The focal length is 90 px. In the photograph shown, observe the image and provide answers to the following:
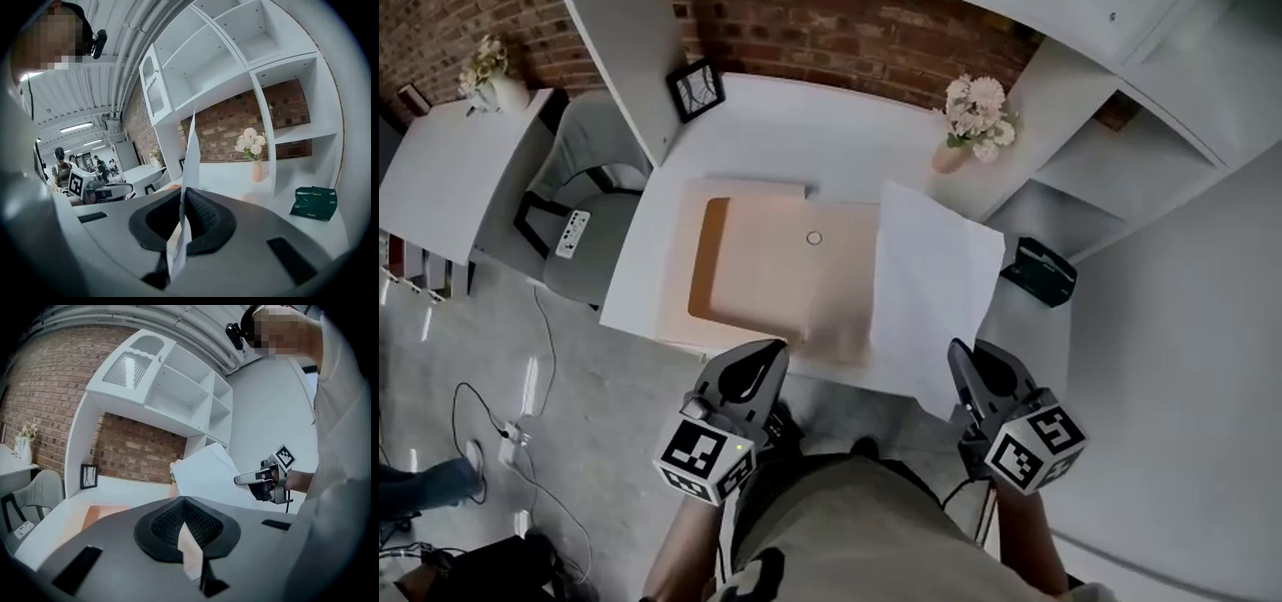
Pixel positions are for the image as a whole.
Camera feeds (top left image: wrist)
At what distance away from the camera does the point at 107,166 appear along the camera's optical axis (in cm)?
382.4

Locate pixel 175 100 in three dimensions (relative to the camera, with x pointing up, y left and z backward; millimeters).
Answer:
(288, 61, -518)

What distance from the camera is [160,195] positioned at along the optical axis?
8.4 cm

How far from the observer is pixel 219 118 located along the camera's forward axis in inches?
24.87

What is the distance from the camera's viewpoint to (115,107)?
209.3 centimetres

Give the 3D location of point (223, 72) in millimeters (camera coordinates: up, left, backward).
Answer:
(470, -241, -435)

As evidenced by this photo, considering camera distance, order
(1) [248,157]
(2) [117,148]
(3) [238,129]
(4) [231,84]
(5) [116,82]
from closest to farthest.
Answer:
(4) [231,84] < (1) [248,157] < (3) [238,129] < (5) [116,82] < (2) [117,148]

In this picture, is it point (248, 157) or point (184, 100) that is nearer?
point (248, 157)

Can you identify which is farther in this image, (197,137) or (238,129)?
(197,137)

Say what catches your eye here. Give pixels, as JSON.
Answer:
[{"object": "sheet", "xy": [190, 169]}]

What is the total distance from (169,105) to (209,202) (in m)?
0.522

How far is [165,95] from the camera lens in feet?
1.596

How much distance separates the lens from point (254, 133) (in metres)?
0.342

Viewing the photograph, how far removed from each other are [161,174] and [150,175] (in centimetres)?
18.2

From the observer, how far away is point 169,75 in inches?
19.99

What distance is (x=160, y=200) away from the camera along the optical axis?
7.3 cm

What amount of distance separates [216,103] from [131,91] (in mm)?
2191

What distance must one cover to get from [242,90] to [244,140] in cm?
27.7
